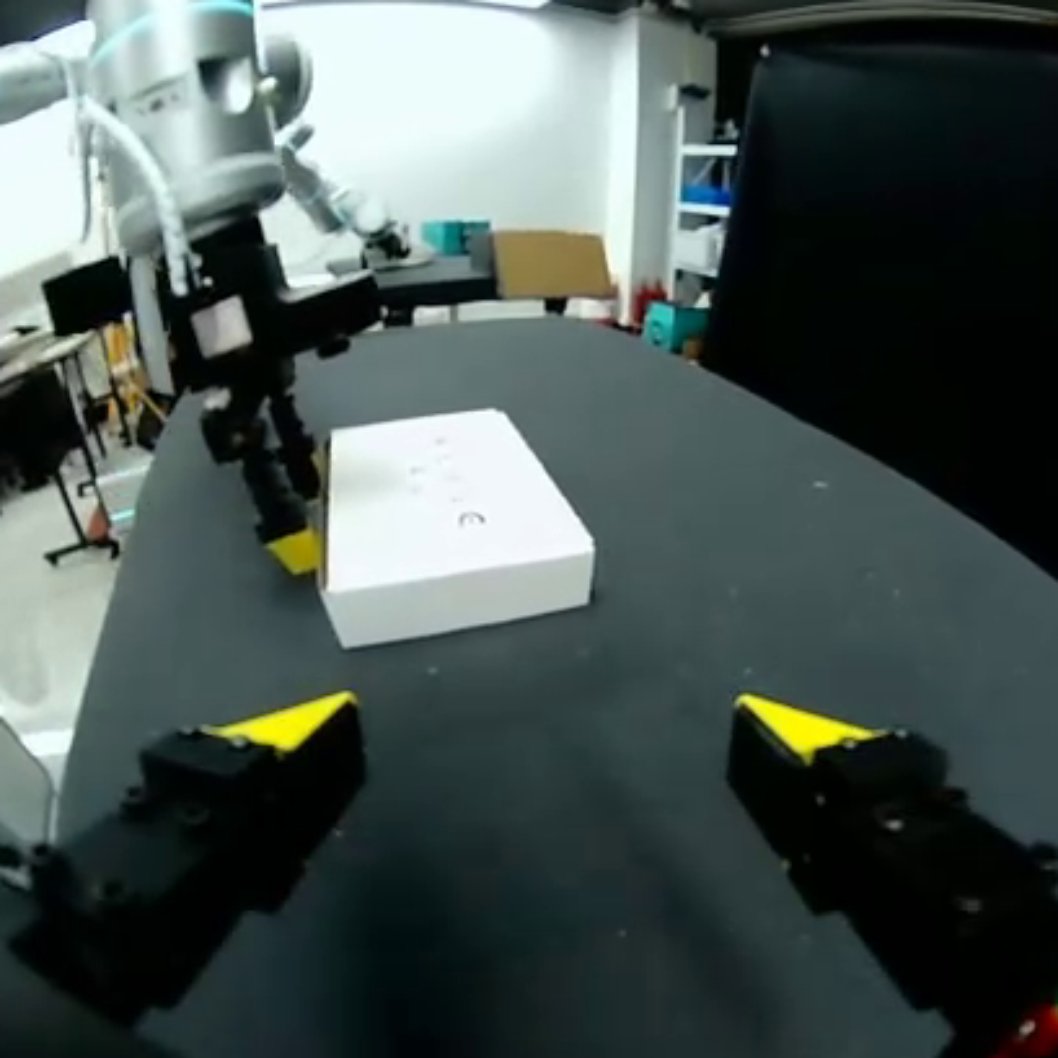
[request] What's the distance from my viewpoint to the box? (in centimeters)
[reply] 30.1cm
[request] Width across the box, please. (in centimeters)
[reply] 14.2cm
